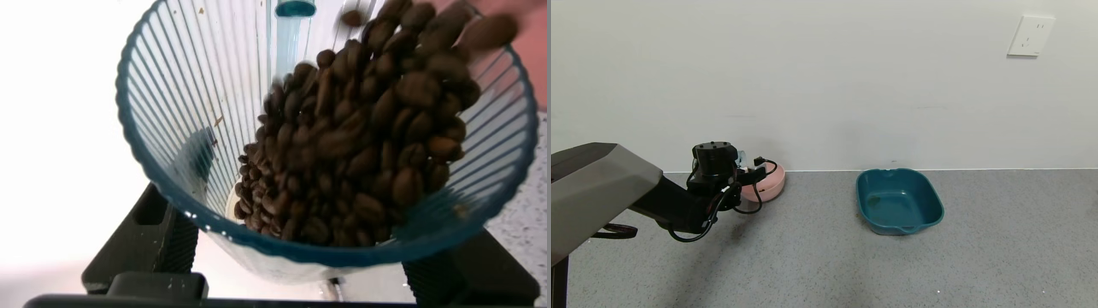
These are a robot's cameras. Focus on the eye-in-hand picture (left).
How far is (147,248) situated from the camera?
2.83 inches

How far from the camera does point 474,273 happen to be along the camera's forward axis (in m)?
0.069

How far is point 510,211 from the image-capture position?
19.4 centimetres

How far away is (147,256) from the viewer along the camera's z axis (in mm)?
70

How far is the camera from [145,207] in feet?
0.272

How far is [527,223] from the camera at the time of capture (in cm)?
18.4

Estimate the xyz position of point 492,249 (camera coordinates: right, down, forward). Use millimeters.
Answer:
(61, 26, 74)

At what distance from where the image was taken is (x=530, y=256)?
18.8 cm

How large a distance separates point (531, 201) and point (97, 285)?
0.238 m

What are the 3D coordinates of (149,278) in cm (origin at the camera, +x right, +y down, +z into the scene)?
(-2.7, 2.8, 6.2)

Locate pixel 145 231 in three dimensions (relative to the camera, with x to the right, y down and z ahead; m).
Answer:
(-0.034, 0.022, 0.076)

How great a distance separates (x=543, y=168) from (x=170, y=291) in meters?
0.214

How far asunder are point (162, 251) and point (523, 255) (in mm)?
246

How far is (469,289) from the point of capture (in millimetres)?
66

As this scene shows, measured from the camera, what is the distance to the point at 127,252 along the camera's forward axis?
0.071 meters
